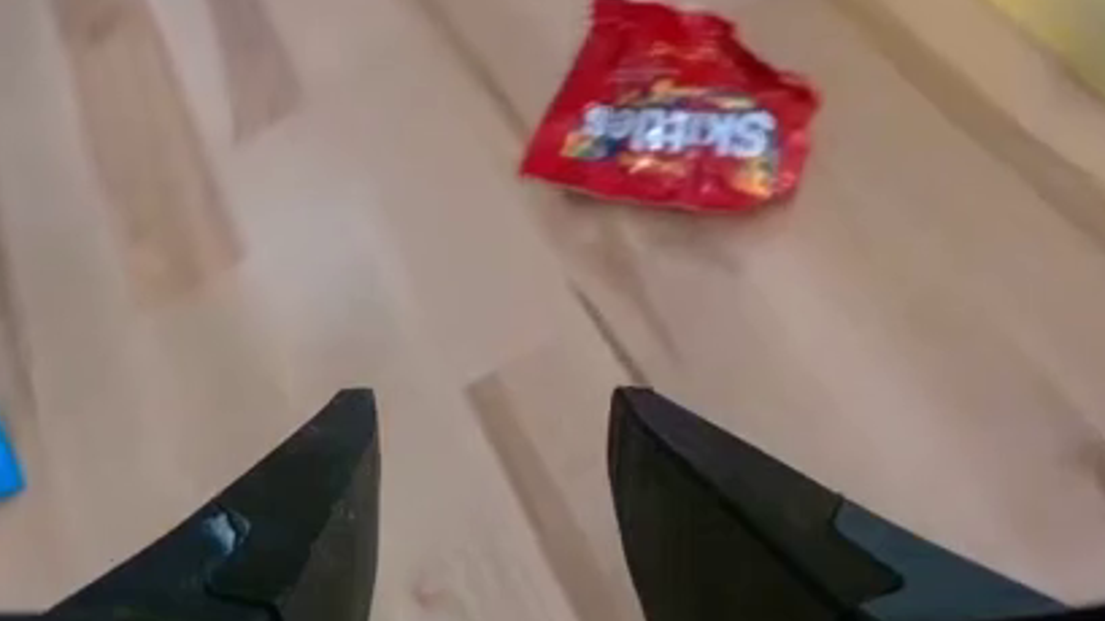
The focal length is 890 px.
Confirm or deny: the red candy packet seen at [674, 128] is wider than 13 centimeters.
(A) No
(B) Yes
A
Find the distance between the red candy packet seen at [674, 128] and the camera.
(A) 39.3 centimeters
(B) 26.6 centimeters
B
